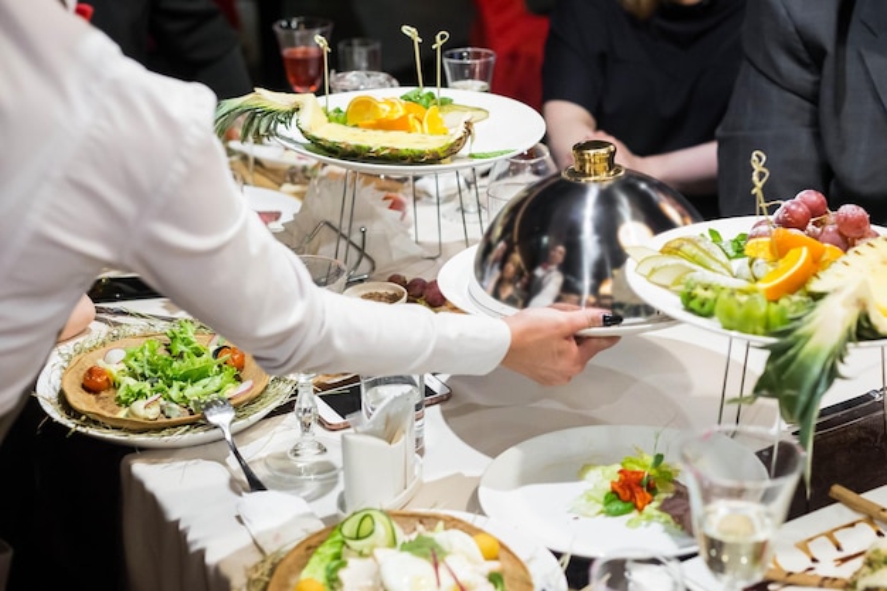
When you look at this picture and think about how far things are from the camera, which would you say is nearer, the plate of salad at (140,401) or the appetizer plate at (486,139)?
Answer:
The plate of salad
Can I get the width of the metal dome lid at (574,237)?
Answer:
0.23 m
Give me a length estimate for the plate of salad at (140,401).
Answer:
0.27 m
